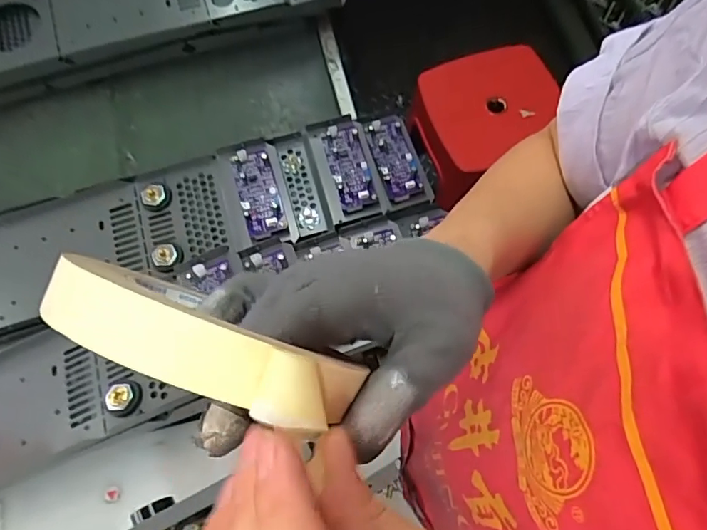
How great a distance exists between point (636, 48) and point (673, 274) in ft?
0.489

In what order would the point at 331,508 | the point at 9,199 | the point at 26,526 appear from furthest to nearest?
the point at 9,199
the point at 26,526
the point at 331,508

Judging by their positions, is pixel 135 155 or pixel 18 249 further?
pixel 135 155

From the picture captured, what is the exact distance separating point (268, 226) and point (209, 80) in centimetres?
31.6

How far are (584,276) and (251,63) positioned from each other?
700mm

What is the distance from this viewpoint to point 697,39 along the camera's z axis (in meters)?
0.241

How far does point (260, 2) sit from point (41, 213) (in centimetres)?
41.4

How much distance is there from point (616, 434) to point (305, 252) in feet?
1.393

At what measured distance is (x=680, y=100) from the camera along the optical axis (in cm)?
22.5

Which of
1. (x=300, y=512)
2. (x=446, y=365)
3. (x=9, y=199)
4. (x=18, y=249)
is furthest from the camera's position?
(x=9, y=199)

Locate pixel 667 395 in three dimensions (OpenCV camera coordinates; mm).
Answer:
(130, 55, 201)

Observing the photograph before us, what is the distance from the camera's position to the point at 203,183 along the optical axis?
68.0cm

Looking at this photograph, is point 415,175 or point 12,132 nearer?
point 415,175

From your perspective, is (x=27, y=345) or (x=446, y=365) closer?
(x=446, y=365)

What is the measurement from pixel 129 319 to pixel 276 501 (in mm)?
68

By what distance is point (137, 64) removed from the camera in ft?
2.685

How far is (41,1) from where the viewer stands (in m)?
0.813

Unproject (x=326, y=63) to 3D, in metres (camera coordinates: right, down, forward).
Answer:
(-0.036, -0.293, 0.810)

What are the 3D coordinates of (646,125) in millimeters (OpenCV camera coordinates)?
(136, -63, 239)

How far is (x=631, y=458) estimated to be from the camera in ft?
0.688

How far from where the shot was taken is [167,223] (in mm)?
662

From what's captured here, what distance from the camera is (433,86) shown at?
1107 mm

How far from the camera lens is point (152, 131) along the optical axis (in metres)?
0.775
